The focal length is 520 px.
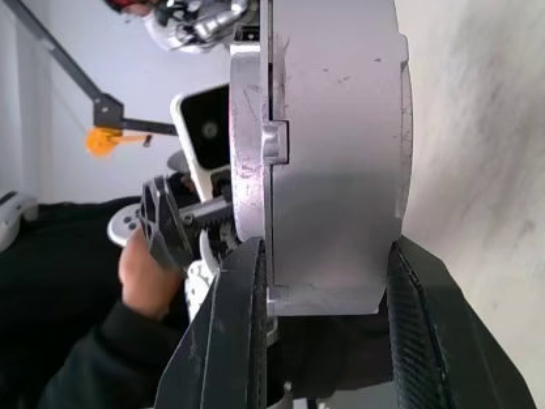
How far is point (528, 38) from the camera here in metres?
0.243

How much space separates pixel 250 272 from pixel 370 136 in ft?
0.103

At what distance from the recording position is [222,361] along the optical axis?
0.227 feet

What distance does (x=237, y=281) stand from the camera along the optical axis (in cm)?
8.4

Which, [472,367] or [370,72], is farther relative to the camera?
[370,72]

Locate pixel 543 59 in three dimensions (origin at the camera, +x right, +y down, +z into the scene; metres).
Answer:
(0.124, -0.067, 0.234)

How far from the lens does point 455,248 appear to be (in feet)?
1.011

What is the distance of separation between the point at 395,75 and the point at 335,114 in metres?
0.013

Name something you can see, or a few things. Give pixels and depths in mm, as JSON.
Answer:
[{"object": "black sleeve", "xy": [90, 397], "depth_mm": 526}]

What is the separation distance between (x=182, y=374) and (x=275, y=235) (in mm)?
35

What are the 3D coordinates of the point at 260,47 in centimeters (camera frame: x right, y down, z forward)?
(-0.2, -2.9, 9.3)

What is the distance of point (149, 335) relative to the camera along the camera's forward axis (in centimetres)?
52.5

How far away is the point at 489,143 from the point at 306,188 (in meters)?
0.215

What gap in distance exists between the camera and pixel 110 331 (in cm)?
52.7

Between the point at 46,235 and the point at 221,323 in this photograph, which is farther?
the point at 46,235

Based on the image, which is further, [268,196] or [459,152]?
[459,152]

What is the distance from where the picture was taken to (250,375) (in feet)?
0.220

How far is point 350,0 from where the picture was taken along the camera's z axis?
0.097m
